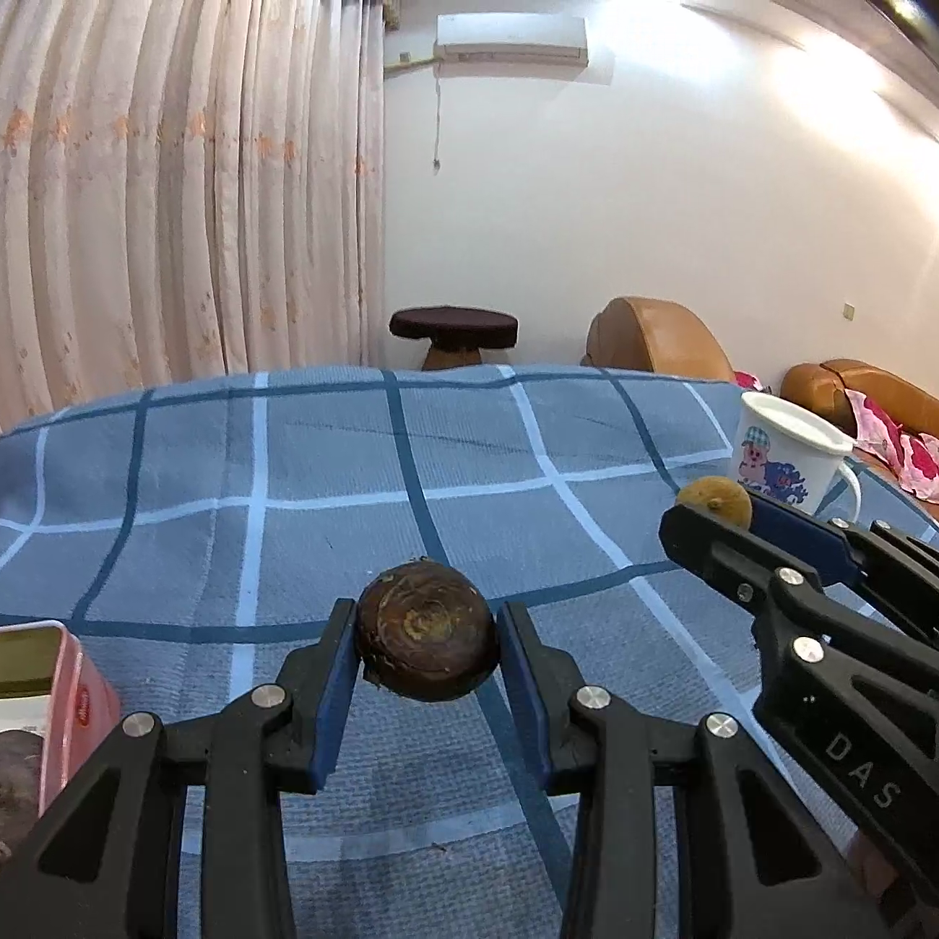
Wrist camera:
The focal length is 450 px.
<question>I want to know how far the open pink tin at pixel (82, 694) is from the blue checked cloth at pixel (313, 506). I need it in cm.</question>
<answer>18.5 centimeters</answer>
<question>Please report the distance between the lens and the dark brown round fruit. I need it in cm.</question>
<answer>10.3 centimeters</answer>
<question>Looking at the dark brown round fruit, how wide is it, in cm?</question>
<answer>3.5 centimeters</answer>
